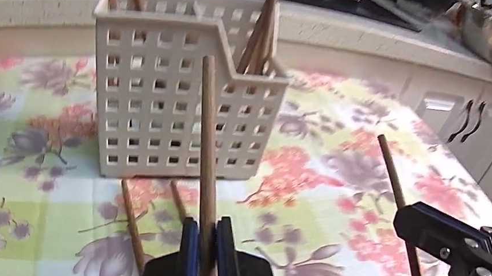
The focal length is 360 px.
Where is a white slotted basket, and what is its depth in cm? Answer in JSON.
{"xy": [150, 53], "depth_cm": 23.0}
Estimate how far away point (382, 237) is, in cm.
29.2
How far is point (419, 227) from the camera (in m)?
0.152
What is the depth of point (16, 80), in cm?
39.9
